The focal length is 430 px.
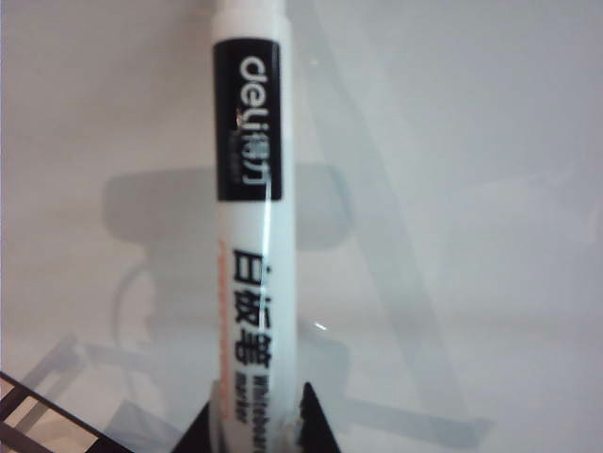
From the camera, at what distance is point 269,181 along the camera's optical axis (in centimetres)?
8.0

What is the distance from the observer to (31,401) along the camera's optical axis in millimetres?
431

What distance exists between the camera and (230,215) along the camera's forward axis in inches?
3.12

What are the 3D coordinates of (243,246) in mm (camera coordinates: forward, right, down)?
(80, -12, 4)

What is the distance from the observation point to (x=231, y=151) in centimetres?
7.8

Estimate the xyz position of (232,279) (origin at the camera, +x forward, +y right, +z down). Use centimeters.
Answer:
(8.0, -1.4, 1.0)

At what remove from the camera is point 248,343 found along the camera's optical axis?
80 mm

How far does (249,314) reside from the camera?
0.080 meters

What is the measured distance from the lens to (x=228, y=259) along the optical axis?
0.080 m

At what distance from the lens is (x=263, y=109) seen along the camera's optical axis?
80 mm

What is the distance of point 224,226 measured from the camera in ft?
0.262

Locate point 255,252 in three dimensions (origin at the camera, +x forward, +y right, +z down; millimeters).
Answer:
(80, -10, 5)
